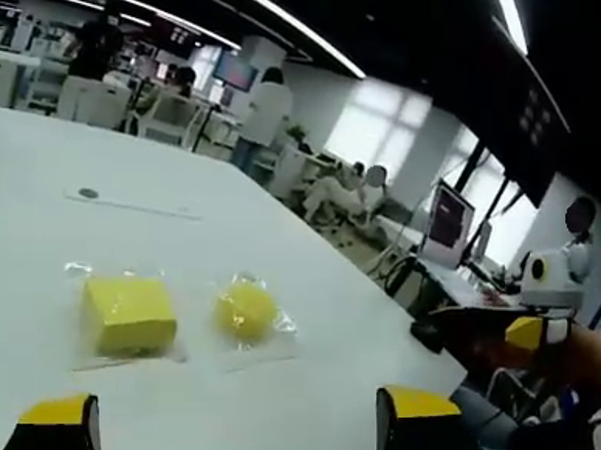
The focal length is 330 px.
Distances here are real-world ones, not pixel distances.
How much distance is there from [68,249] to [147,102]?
2695 millimetres

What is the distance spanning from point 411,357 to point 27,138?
1011 millimetres

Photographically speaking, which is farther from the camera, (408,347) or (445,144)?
(445,144)

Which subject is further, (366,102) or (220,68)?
(366,102)

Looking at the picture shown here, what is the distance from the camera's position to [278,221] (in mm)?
946

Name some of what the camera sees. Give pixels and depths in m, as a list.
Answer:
- square block (127, 314): 0.269 m
- thin flat strip (132, 203): 0.572 m

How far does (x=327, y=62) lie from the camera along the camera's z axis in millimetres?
5980

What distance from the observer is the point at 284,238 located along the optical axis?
2.743 ft

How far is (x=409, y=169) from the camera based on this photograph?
5102 mm

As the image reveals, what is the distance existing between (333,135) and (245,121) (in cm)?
280.4

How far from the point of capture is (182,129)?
282.1 cm

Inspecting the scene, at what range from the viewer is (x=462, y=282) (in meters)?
1.014

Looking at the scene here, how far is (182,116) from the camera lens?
2.754 meters

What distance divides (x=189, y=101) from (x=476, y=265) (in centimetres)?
259.6

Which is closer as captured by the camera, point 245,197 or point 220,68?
point 245,197

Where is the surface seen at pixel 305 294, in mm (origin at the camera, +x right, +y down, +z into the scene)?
(12, 130, 609)

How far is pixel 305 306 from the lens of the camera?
1.854 ft

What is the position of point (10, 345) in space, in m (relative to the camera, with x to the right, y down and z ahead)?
(-0.251, 0.106, 0.189)
